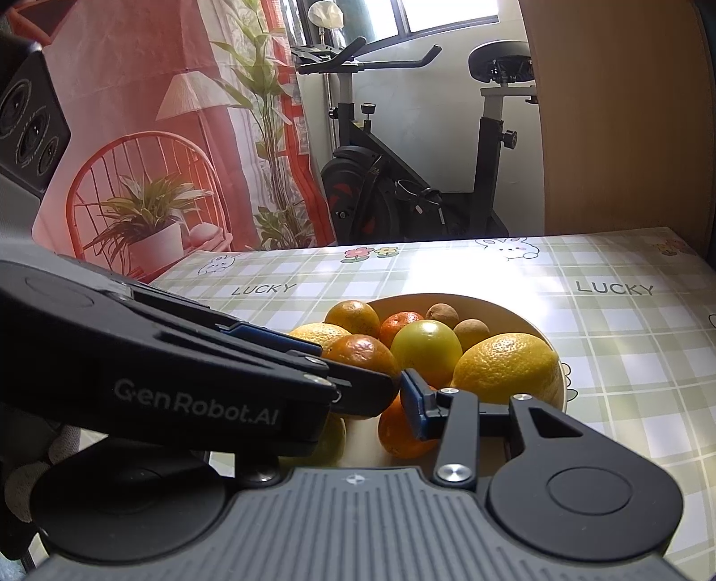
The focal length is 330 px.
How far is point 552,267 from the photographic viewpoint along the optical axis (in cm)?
31.4

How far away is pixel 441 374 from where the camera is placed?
0.599 ft

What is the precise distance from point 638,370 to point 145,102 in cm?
95.5

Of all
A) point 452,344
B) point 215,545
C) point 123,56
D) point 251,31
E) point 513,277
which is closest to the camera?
point 215,545

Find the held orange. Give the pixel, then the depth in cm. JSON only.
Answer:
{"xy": [363, 353], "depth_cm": 14.6}

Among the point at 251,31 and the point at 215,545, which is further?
the point at 251,31

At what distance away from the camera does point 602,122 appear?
0.343 metres

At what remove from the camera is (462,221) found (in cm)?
99.6

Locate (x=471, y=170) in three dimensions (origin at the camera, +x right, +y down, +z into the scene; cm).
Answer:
(45.6, -48.8, 119.4)

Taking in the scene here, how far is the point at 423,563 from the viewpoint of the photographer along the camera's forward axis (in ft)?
0.109

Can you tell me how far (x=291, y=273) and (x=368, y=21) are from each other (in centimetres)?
150.9

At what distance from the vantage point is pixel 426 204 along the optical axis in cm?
83.0

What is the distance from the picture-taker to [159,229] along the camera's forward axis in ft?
2.200

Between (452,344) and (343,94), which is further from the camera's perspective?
(343,94)

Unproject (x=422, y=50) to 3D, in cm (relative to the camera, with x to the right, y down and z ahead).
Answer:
(25.7, -93.3, 100.8)

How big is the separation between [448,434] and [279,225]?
1.054 m

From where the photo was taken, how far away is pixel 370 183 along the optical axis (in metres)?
1.146

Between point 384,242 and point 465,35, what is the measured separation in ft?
2.830
